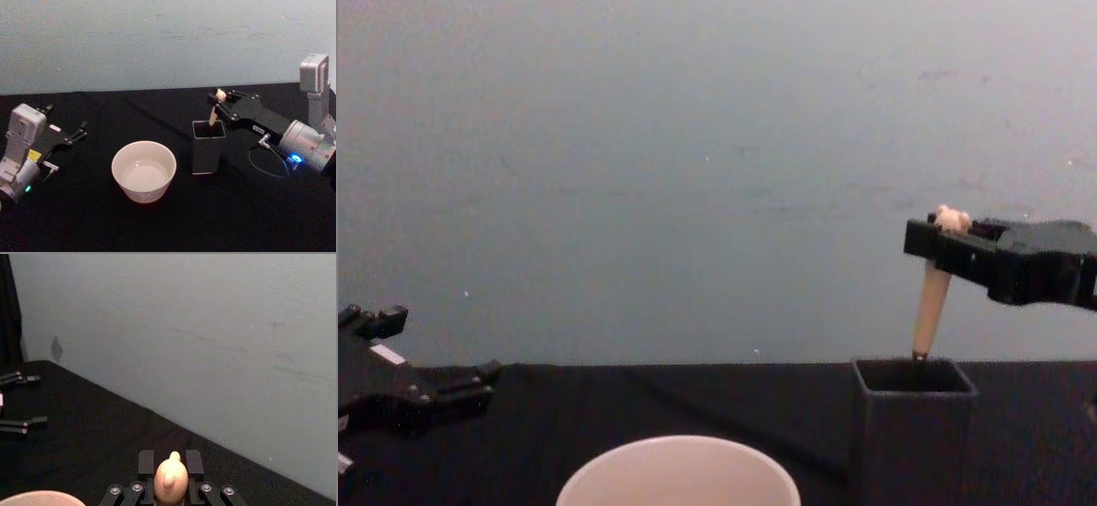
Estimate how far from the lens the point at <188, 256> is. A rough figure will do. -> Its depth is about 48 centimeters.
Estimate how far from the lens the point at <71, 498> is. A rough figure will do. -> Its depth is about 35 centimeters.
Estimate how far from the lens the point at <223, 404> is. A rough figure will do. -> Its depth is about 53 centimeters.
